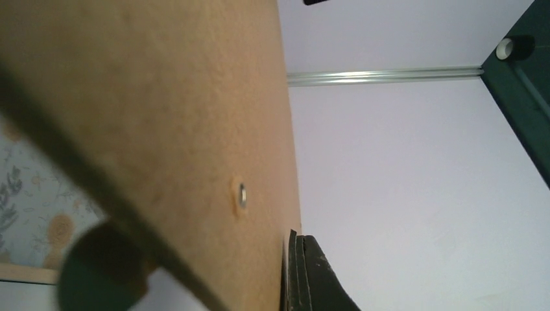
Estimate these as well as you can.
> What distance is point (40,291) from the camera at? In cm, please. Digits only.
31.8
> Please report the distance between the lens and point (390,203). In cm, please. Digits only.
64.0
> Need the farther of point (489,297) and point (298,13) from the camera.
point (298,13)
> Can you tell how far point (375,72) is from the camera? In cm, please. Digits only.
84.5
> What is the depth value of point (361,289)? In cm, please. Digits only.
54.4
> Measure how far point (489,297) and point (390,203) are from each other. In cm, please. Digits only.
24.5
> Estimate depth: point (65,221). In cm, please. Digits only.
36.8
